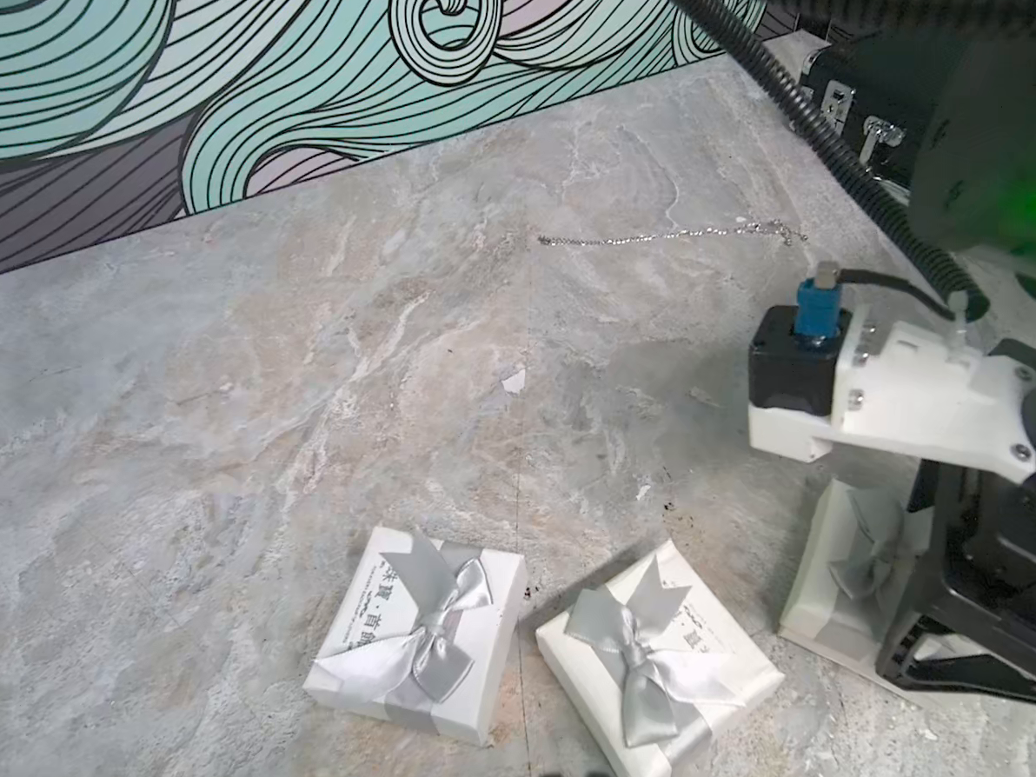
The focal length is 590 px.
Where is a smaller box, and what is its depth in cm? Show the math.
Position in the image: (659, 666)
Edge pixels: (585, 721), (723, 605)
Size in pixels = sqrt((723 - 585)**2 + (721 - 605)**2) = 180 px
Physical size ~ 7.3 cm
Depth = focal length * physical size / size in pixels = 590 * 7.3 / 180 = 23.9 cm
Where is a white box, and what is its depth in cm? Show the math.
Position in the image: (381, 608)
Edge pixels: (337, 611), (507, 652)
Size in pixels = sqrt((507 - 337)**2 + (652 - 611)**2) = 175 px
Physical size ~ 7.5 cm
Depth = focal length * physical size / size in pixels = 590 * 7.5 / 175 = 25.3 cm
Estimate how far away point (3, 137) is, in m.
0.430
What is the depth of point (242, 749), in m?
0.258
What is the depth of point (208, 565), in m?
0.309
